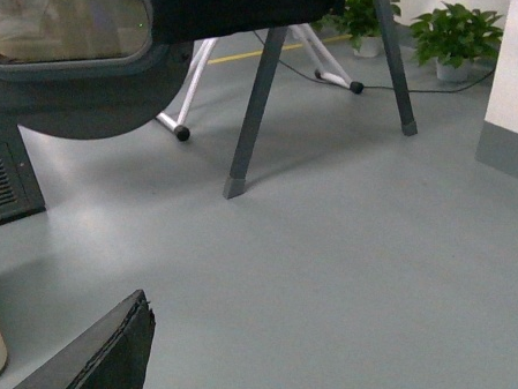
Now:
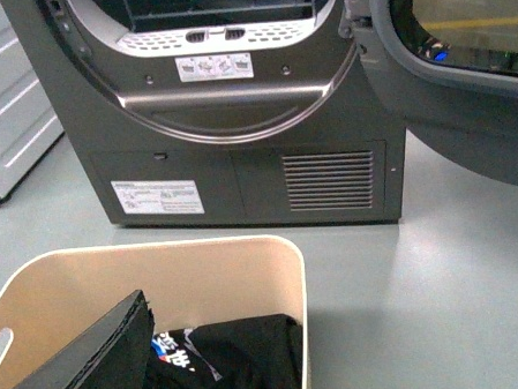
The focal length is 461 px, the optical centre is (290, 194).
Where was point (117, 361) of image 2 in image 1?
on the gripper
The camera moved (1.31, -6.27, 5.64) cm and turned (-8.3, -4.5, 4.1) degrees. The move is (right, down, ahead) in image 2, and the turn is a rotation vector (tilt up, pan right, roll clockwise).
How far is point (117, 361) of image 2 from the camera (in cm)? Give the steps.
Match in image 1: it moves with the camera, so can't triangulate
Estimated depth ≈ 8.3 cm
